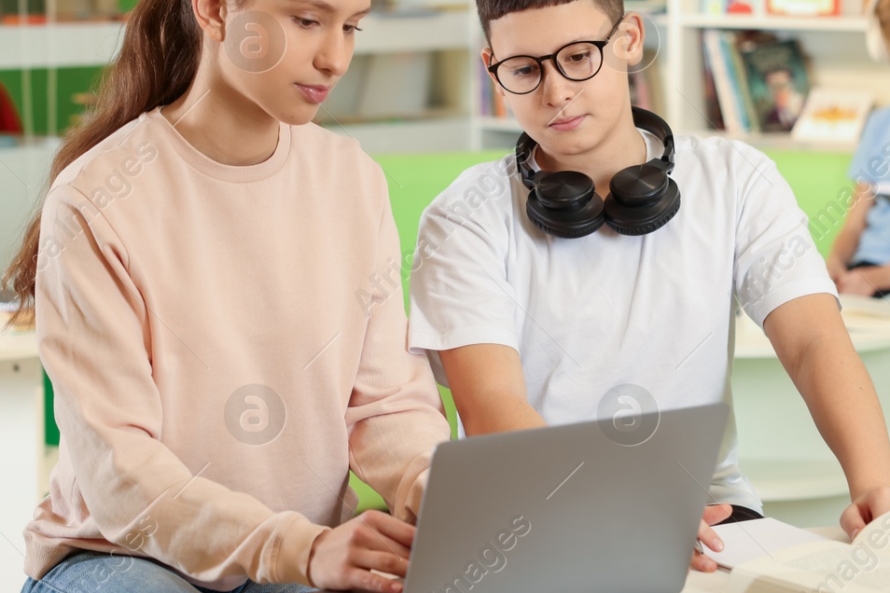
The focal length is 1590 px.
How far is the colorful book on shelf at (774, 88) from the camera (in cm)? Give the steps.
Edge pixels: (761, 32), (784, 132)
Real size: about 32.8 cm
Apparent size = sqrt((784 - 761)^2 + (132 - 32)^2) = 103 px
Depth = focal length * real size / apparent size = 1590 * 32.8 / 103 = 506.3 cm
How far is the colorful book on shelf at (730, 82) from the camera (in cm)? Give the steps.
Edge pixels: (714, 29), (743, 134)
Real size: about 34.5 cm
Apparent size = sqrt((743 - 714)^2 + (134 - 29)^2) = 109 px
Depth = focal length * real size / apparent size = 1590 * 34.5 / 109 = 503.3 cm
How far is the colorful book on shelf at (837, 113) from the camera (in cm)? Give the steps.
Edge pixels: (791, 137), (871, 95)
Real size: about 28.3 cm
Apparent size = sqrt((871 - 791)^2 + (137 - 95)^2) = 90 px
Depth = focal length * real size / apparent size = 1590 * 28.3 / 90 = 500.0 cm
